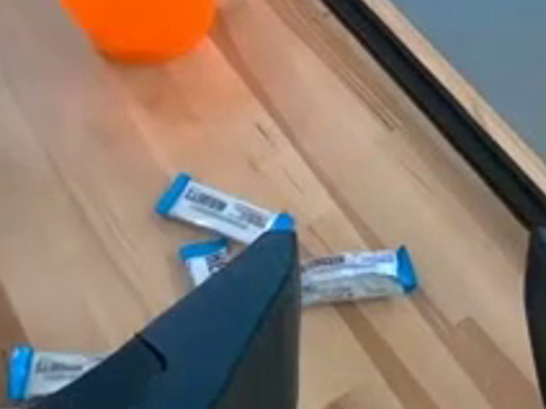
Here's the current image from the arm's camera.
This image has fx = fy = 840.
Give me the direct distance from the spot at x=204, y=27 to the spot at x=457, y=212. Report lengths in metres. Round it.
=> 0.25 metres
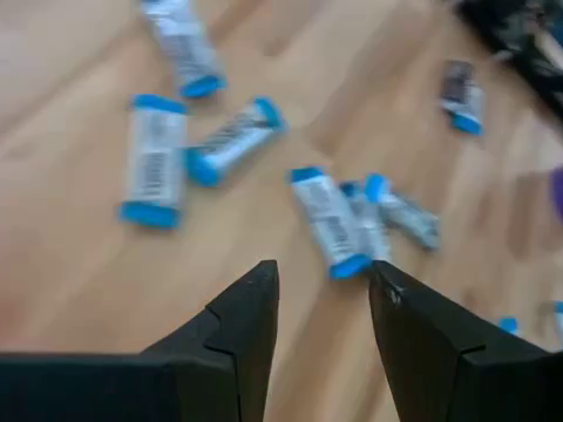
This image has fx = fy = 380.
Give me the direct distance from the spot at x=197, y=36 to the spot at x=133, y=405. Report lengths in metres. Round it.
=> 0.29 metres
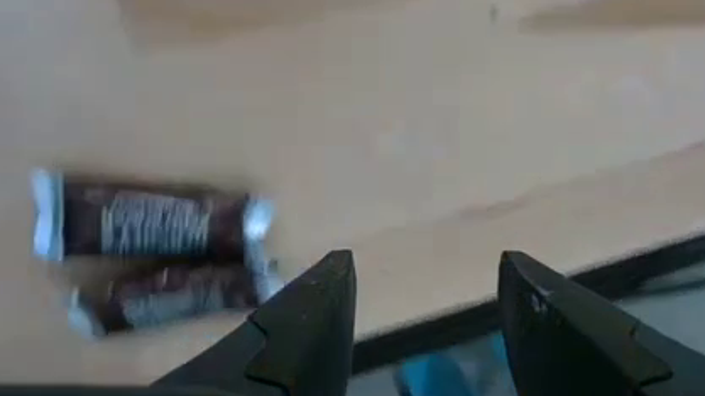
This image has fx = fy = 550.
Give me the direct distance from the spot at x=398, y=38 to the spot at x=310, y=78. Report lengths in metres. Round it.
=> 0.03 metres
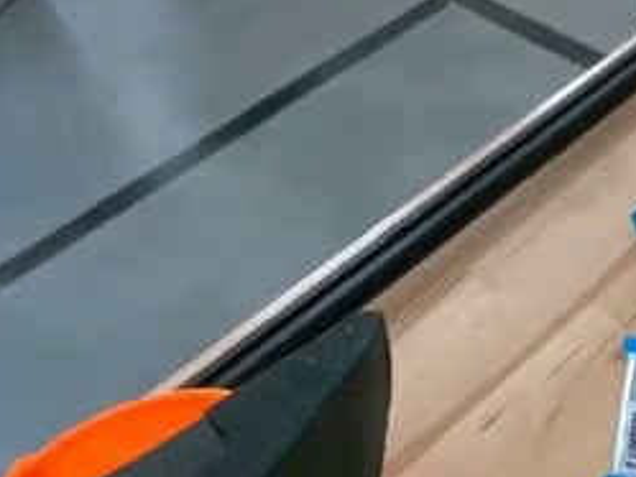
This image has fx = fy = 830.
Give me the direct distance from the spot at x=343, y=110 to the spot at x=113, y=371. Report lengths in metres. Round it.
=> 0.79 metres
